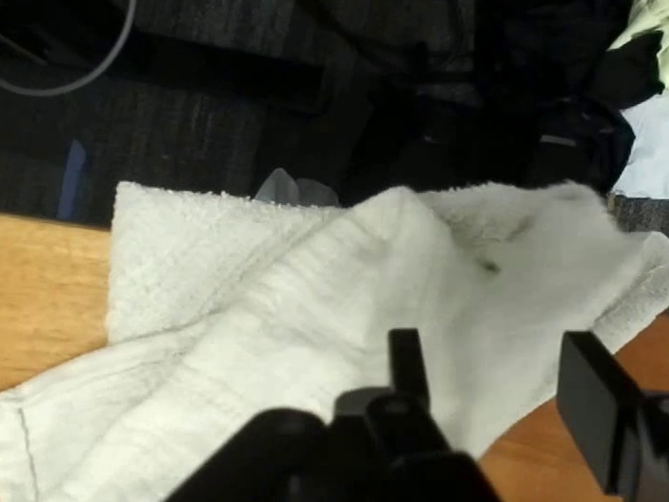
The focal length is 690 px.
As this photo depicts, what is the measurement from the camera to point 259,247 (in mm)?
265

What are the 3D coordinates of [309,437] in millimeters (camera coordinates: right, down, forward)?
(-4, 32, 117)

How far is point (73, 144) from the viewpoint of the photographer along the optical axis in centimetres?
126.4

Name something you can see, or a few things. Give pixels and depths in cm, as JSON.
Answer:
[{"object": "towel", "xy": [291, 333], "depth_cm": 25.3}]

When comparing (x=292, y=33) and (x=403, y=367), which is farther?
(x=292, y=33)

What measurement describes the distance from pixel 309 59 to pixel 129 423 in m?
1.059

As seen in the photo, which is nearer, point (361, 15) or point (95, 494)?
point (95, 494)

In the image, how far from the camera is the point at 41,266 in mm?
272

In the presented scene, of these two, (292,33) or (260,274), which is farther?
(292,33)

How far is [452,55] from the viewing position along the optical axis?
1223 mm

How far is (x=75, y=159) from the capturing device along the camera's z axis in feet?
4.153

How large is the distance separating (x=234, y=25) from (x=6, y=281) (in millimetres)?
1049

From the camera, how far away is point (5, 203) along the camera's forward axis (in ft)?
4.166

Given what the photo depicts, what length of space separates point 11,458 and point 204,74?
1.025 m

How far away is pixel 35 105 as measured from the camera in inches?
49.46

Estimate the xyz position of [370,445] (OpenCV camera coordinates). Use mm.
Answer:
(6, 34, 118)

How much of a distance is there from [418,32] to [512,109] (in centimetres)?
22.6

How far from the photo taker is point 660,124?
4.009ft
